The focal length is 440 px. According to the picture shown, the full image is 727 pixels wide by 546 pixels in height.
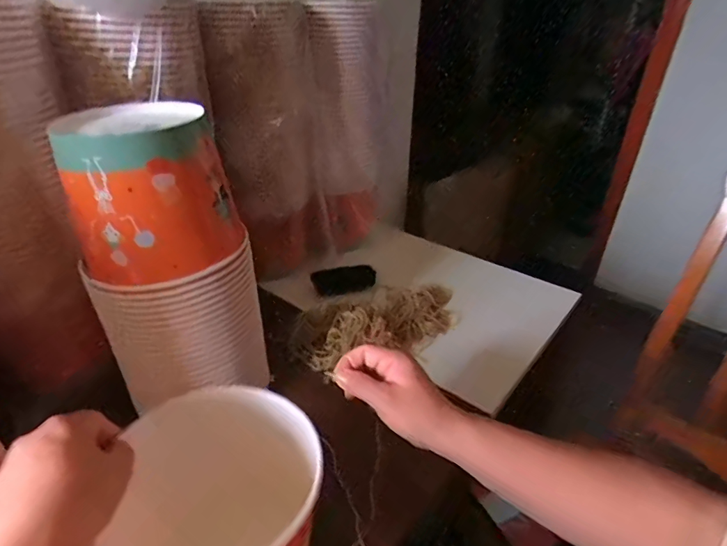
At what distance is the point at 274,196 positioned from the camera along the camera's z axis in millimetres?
750

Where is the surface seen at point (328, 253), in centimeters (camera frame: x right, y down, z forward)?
(-6.4, -3.6, 80.7)

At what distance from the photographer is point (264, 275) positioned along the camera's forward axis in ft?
2.593

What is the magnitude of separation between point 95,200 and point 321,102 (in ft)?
1.446

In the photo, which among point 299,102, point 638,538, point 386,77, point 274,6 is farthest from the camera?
point 386,77

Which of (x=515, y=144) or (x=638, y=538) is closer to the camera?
(x=638, y=538)

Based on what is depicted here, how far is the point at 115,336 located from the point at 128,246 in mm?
122

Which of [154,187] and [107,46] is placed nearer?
[154,187]

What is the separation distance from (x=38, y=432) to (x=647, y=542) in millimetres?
435

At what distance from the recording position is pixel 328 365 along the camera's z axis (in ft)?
1.952

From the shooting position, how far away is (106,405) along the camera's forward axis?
0.507 meters

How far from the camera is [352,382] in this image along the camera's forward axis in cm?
40.9

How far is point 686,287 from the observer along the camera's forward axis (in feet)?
2.881

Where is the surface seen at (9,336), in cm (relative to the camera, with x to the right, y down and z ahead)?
(-36.3, 6.5, 45.1)

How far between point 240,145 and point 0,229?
1.143 feet

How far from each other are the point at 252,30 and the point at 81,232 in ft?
1.142

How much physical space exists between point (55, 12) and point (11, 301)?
29.5 cm

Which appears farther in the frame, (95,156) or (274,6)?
(274,6)

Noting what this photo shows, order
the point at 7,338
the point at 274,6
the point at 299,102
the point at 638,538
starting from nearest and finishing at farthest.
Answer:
the point at 638,538
the point at 7,338
the point at 274,6
the point at 299,102

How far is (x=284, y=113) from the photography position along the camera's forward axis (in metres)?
0.682

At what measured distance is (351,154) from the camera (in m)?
0.787

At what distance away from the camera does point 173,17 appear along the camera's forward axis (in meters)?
0.482

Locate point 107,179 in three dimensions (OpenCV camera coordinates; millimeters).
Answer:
(-210, -77, 361)
